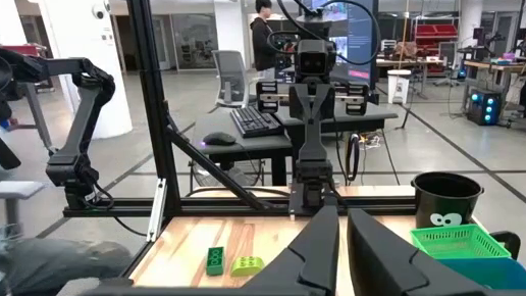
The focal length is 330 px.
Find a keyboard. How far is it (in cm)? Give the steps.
Position in the image: (257, 125)
Edge pixels: (234, 123), (275, 119)
Apparent span = √((275 - 234)² + (123 - 119)²) = 41 px
Actual span ≈ 17.0 cm
Depth = focal length × actual span / apparent span = 330 × 17.0 / 41 = 136.8 cm
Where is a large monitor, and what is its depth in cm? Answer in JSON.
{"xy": [353, 35], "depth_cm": 107.3}
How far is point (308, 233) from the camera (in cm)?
8.5
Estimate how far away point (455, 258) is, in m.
0.577
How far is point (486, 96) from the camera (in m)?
4.682
